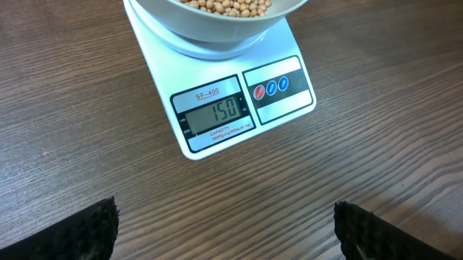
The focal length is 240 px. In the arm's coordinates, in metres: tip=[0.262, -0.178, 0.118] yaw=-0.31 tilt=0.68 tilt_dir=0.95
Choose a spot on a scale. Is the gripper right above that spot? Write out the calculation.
Scale: pixel (235, 89)
Where the gripper would land: (198, 190)
Gap right in the image ≈ 0.030 m
Gap up in the image ≈ 0.095 m
Image right, in the arm's axes = (cos(yaw), sin(yaw)) = (cos(-0.31), sin(-0.31)) = (0.952, -0.305)
Image up, in the arm's axes = (-sin(yaw), cos(yaw)) = (0.305, 0.952)
Move = gap right * image right + gap up * image up = 0.030 * (0.952, -0.305) + 0.095 * (0.305, 0.952) = (0.058, 0.081) m
New position = tip + move = (0.262, -0.178) + (0.058, 0.081) = (0.320, -0.097) m
Distance to move = sqrt(0.058^2 + 0.081^2) = 0.100 m
Lined up (within 0.02 m)? 0.100 >= 0.02, so no
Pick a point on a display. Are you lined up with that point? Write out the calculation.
Display: pixel (222, 111)
Where the gripper would land: (198, 190)
Gap right in the image ≈ 0.018 m
Gap up in the image ≈ 0.073 m
Image right, in the arm's axes = (cos(yaw), sin(yaw)) = (cos(-0.31), sin(-0.31)) = (0.952, -0.305)
Image up, in the arm's axes = (-sin(yaw), cos(yaw)) = (0.305, 0.952)
Move = gap right * image right + gap up * image up = 0.018 * (0.952, -0.305) + 0.073 * (0.305, 0.952) = (0.039, 0.064) m
New position = tip + move = (0.262, -0.178) + (0.039, 0.064) = (0.301, -0.114) m
Distance to move = sqrt(0.039^2 + 0.064^2) = 0.075 m
Lined up (within 0.02 m)? 0.075 >= 0.02, so no
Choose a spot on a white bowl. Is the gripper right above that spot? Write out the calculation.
White bowl: pixel (207, 27)
Where the gripper would land: (198, 190)
Gap right in the image ≈ -0.007 m, ignoring height (the point only appears right of the landing spot because of the viewpoint)
Gap up in the image ≈ 0.110 m
Image right, in the arm's axes = (cos(yaw), sin(yaw)) = (cos(-0.31), sin(-0.31)) = (0.952, -0.305)
Image up, in the arm's axes = (-sin(yaw), cos(yaw)) = (0.305, 0.952)
Move = gap right * image right + gap up * image up = -0.007 * (0.952, -0.305) + 0.110 * (0.305, 0.952) = (0.027, 0.107) m
New position = tip + move = (0.262, -0.178) + (0.027, 0.107) = (0.289, -0.071) m
Distance to move = sqrt(0.027^2 + 0.107^2) = 0.110 m
Lined up (within 0.02 m)? 0.110 >= 0.02, so no
